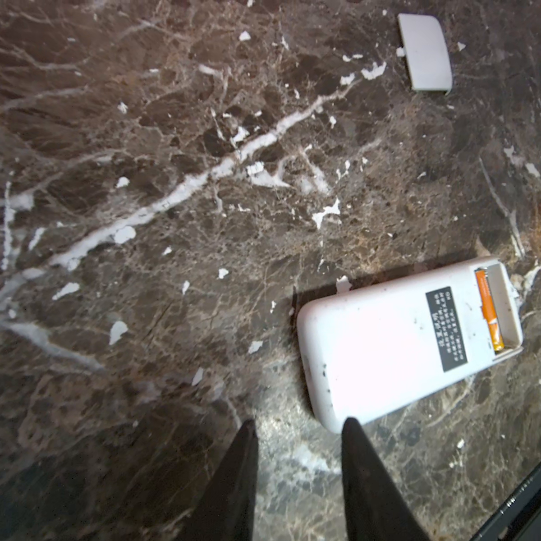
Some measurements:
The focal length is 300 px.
If the camera had to face away from the black label seen at [440, 299], which way would it rotate, right or left?
left
Which side of the orange cylindrical battery seen at [488, 307] do I nudge, right or left, so it ends up closer to the middle of the image?
right
